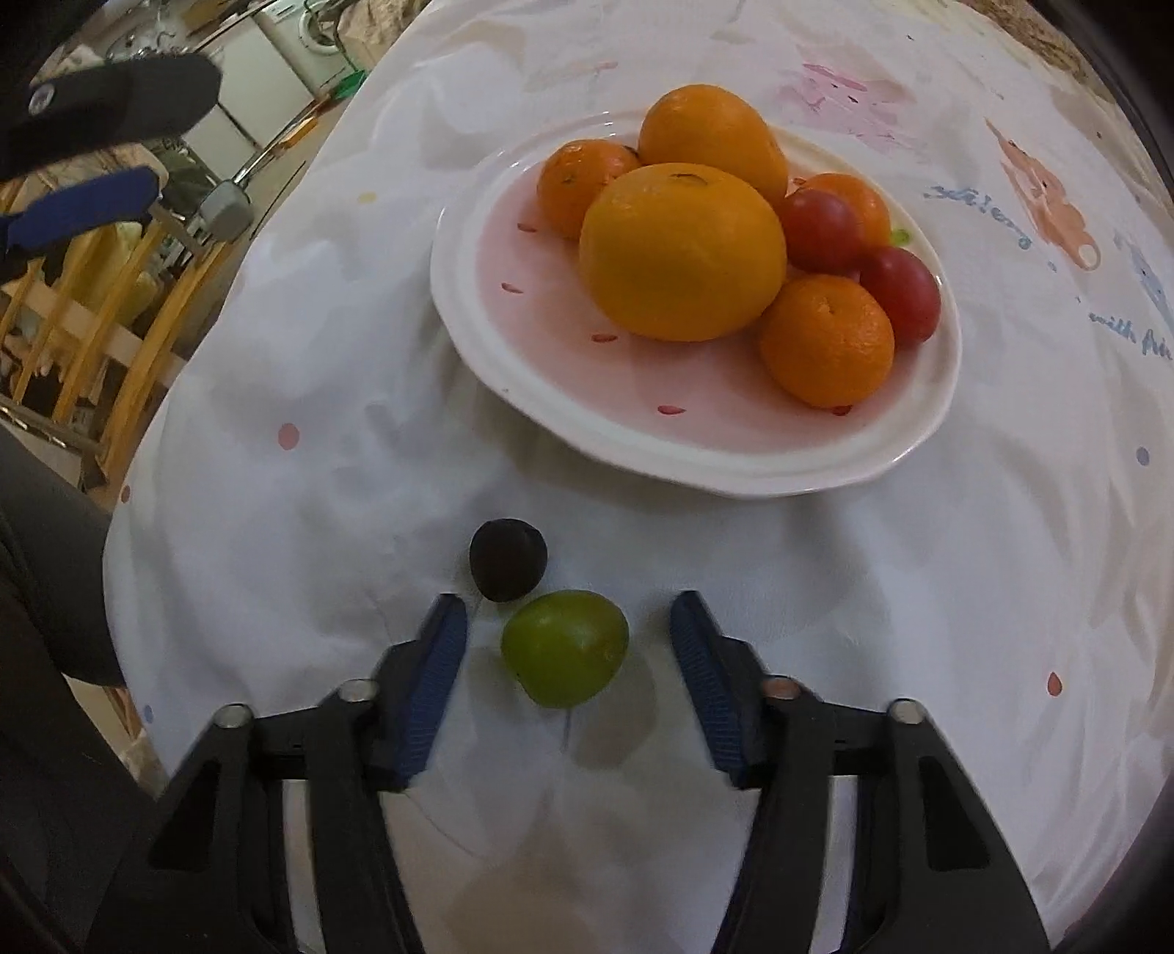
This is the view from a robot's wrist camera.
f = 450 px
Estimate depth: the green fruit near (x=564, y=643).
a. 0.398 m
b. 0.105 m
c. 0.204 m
b.
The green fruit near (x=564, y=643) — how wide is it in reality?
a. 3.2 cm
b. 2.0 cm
a.
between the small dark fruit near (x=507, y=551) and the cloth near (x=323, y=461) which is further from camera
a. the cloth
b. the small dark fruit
a.
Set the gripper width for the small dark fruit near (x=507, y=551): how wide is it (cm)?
2.2 cm
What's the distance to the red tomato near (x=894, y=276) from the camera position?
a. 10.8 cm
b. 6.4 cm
a.
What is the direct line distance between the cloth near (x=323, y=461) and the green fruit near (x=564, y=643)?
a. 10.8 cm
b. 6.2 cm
a.
